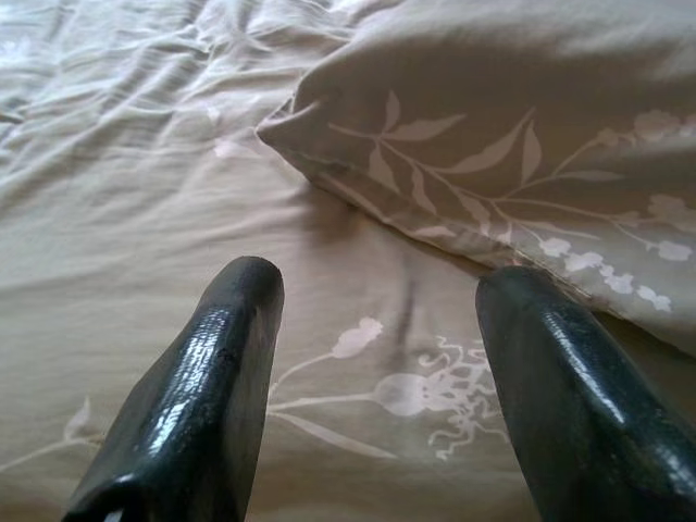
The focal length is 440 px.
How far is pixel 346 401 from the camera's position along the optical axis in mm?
234

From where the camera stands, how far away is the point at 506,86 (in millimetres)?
250

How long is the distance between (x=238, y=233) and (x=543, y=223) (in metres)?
0.194

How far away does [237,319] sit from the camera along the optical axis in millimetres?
70

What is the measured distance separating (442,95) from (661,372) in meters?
0.199

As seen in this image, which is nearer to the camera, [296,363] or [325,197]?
[296,363]

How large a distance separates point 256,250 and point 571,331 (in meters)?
0.243

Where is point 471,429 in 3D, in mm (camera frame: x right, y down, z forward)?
(61, 85, 225)

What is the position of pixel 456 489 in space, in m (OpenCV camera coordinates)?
(0.052, 0.114, 0.220)

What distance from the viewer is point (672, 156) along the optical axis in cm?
21.8

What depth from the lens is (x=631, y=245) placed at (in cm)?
22.5

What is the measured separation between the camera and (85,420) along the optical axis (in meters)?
0.234

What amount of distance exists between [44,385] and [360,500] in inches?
7.37

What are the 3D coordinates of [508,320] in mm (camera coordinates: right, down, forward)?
(31, 11, 86)

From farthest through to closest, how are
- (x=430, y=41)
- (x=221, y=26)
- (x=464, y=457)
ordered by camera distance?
1. (x=221, y=26)
2. (x=430, y=41)
3. (x=464, y=457)

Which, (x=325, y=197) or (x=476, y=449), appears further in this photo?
(x=325, y=197)

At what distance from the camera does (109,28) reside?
0.460 meters

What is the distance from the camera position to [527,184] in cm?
25.9

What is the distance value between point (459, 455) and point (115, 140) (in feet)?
1.132

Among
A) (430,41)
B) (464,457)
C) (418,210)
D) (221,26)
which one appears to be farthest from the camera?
(221,26)

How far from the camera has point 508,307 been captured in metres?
0.086

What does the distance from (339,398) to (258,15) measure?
16.22 inches

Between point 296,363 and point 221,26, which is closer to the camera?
point 296,363
